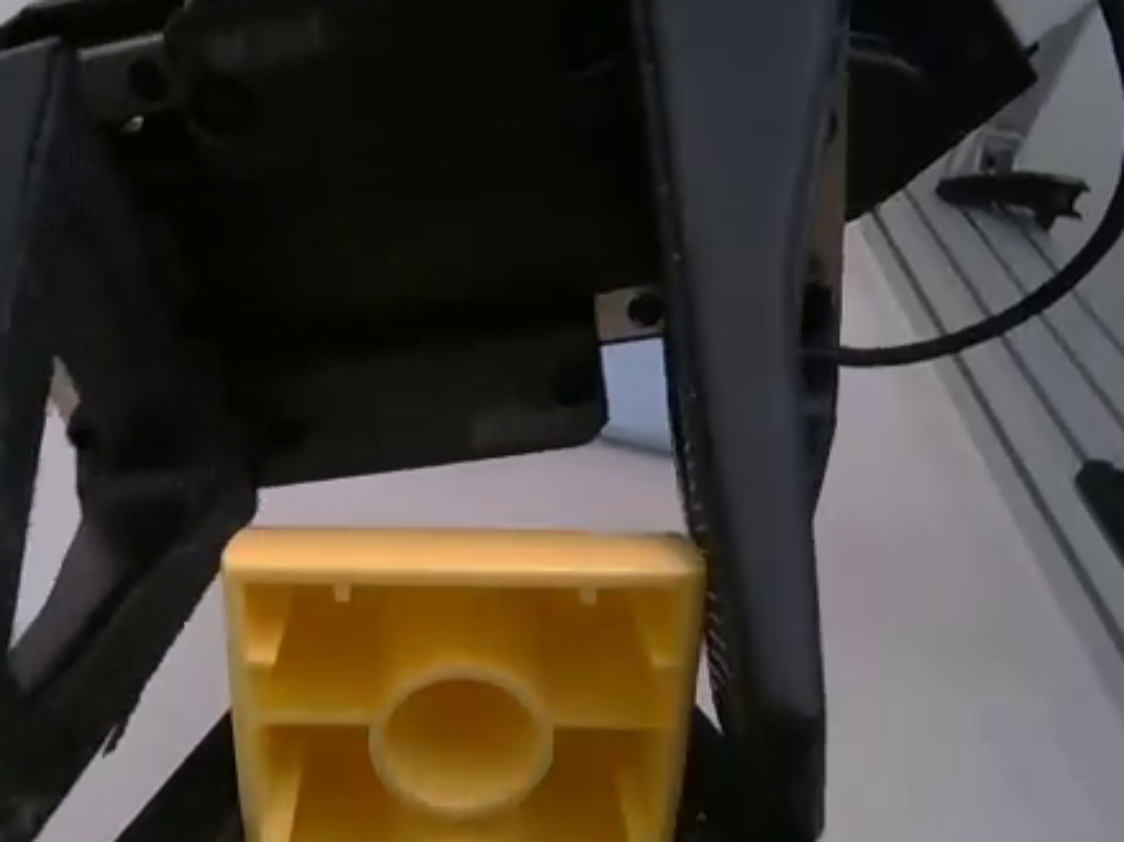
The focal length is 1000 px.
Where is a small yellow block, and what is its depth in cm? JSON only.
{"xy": [462, 702], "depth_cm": 7.5}
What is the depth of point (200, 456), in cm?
12.5
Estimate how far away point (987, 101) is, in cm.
20.4
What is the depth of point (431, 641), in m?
0.072
